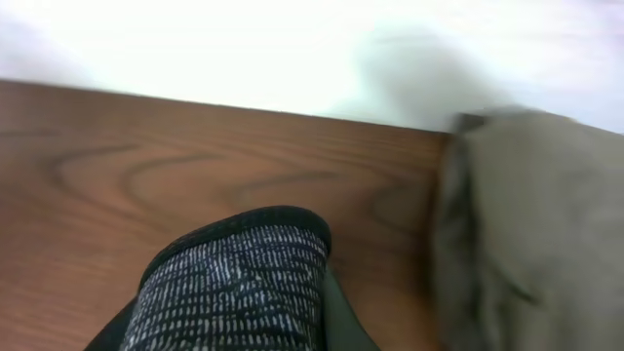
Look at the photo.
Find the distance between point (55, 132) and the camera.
35.2 centimetres
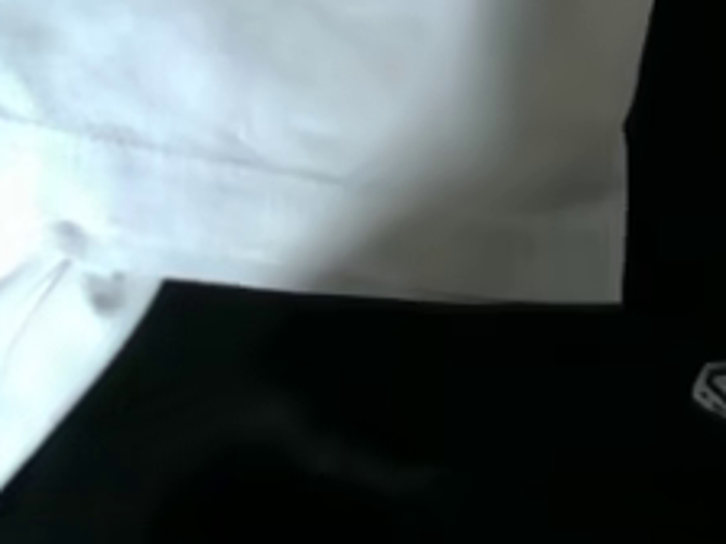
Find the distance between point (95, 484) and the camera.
24.4 centimetres
